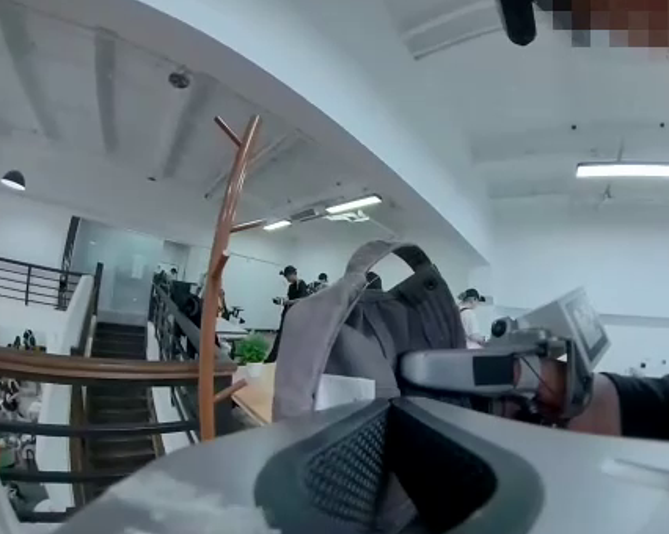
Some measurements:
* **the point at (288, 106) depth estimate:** 3.6ft
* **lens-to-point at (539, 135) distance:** 6.5ft
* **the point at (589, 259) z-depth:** 7.6ft
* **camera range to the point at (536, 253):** 9.6ft
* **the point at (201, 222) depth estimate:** 20.4ft
